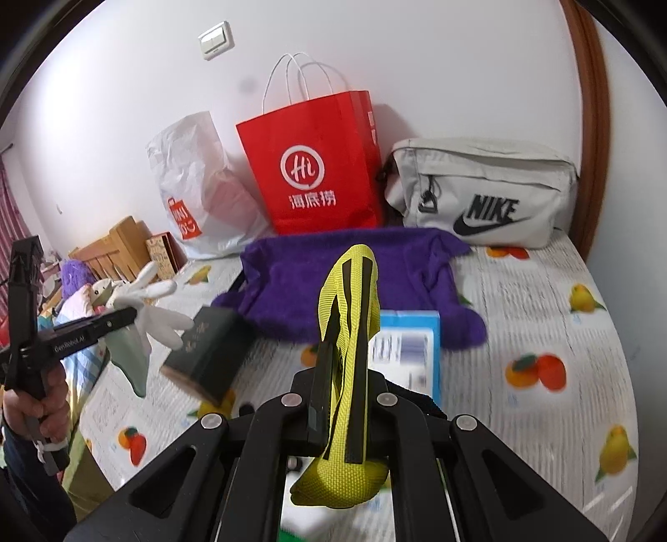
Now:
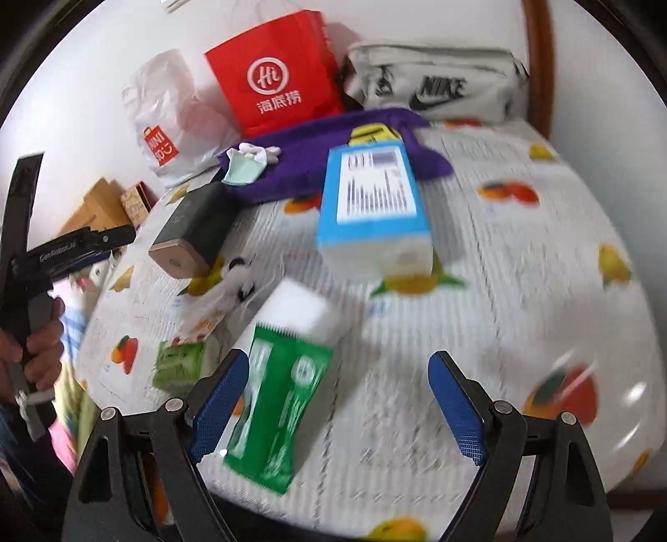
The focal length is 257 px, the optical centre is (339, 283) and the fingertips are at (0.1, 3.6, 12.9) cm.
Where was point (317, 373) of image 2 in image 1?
out of view
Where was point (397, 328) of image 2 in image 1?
[385, 522]
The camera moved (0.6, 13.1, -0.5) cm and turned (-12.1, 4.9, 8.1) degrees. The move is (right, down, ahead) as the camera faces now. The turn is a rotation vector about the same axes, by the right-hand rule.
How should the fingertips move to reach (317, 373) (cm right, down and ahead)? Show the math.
Same point in image 1: out of view, so can't triangulate
Estimated depth ≈ 15.8 cm
Right of the camera ≈ -1.4 cm
Down from the camera ≈ 5.8 cm
From the fingertips = (right, down, depth) − fingertips = (-1.4, 5.8, 15.8) − (0.1, 3.6, 12.9) = (-1.5, 2.2, 2.9) cm
If I closed now, would that point be between the fingertips? no
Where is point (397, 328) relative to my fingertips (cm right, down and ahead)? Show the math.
Same point in image 1: (385, 522)
Lens distortion: too large to triangulate
Estimated depth ≈ 19.7 cm
Right of the camera ≈ 4.6 cm
Down from the camera ≈ 3.5 cm
From the fingertips = (right, down, depth) − fingertips = (4.6, 3.5, 19.7) − (0.1, 3.6, 12.9) = (4.5, -0.1, 6.8) cm
If I closed now, would that point be between the fingertips? no
